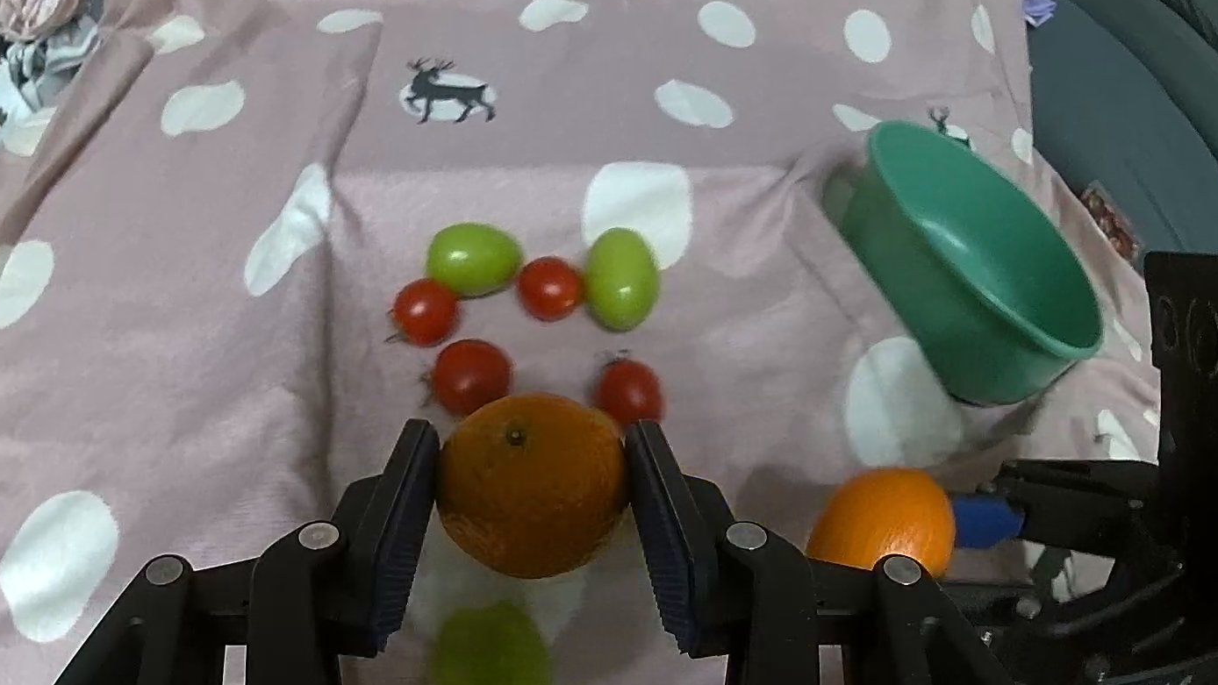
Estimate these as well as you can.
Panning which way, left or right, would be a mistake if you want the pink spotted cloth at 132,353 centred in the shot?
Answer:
right
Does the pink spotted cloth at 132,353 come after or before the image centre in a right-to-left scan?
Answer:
after
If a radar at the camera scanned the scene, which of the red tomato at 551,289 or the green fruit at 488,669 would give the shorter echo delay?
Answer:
the green fruit
